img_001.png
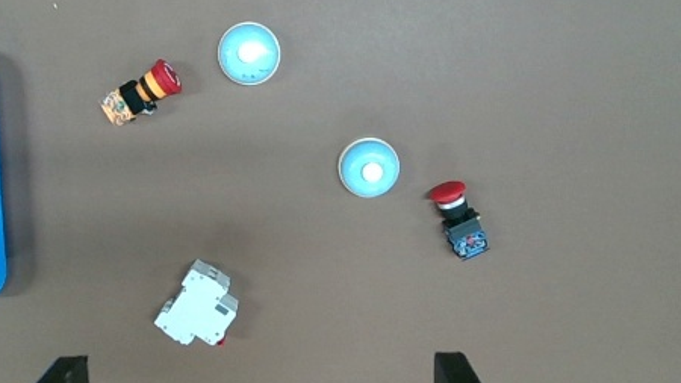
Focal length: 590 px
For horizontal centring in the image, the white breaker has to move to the right.
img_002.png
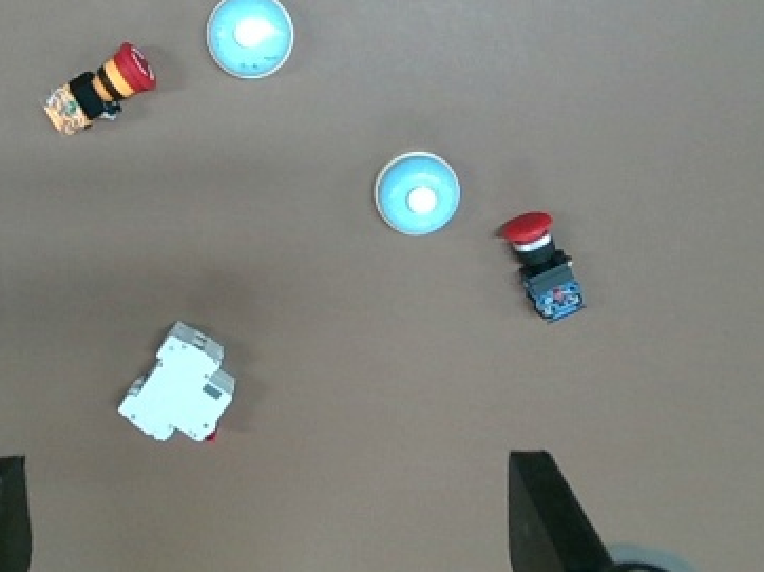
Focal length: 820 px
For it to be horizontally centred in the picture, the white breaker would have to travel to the right.
